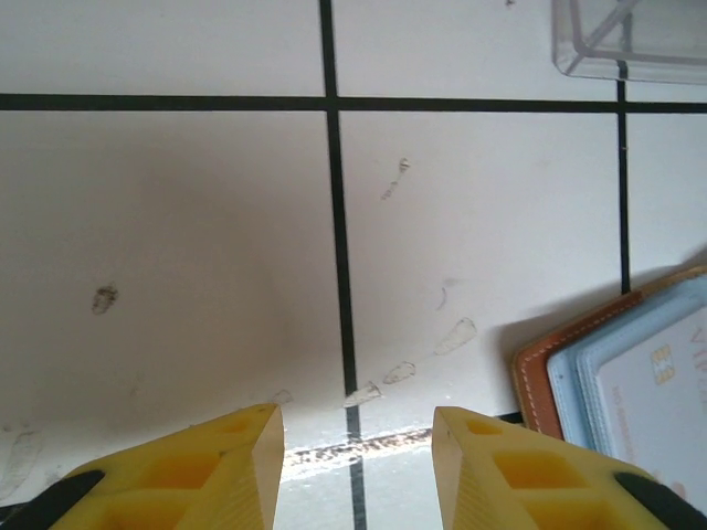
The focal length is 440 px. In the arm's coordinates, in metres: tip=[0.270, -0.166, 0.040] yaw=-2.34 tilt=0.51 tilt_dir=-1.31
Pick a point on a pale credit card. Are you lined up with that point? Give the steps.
Pale credit card: at (663, 387)
Going straight down, the gripper lands at: (325, 382)
Error right in the picture ≈ 0.105 m
Error up in the picture ≈ -0.005 m
Picture right, in the arm's axes = (cos(yaw), sin(yaw)) = (cos(-2.34), sin(-2.34)) = (-0.696, -0.718)
Picture up, in the arm's axes = (-sin(yaw), cos(yaw)) = (0.718, -0.696)
Move = error right · picture right + error up · picture up = 0.105 · (-0.696, -0.718) + (-0.005) · (0.718, -0.696) = (-0.077, -0.072) m
New position = tip + move = (0.270, -0.166) + (-0.077, -0.072) = (0.193, -0.238) m
Length of the move = √((-0.077)² + (-0.072)²) = 0.105 m
Lined up (within 0.02 m)? 0.105 ≥ 0.02, so no
